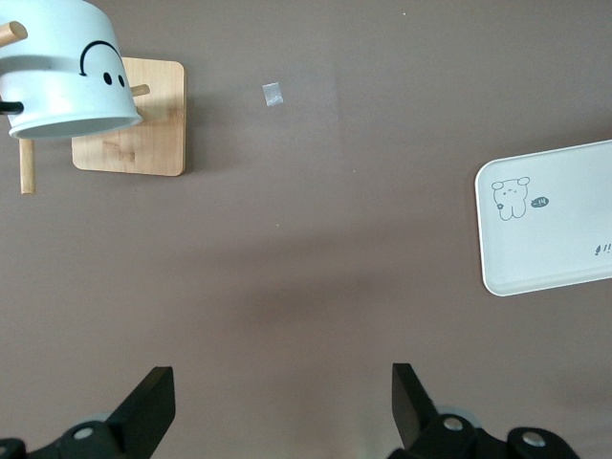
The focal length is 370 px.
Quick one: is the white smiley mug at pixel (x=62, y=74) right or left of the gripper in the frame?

left

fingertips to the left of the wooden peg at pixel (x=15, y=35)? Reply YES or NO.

NO.

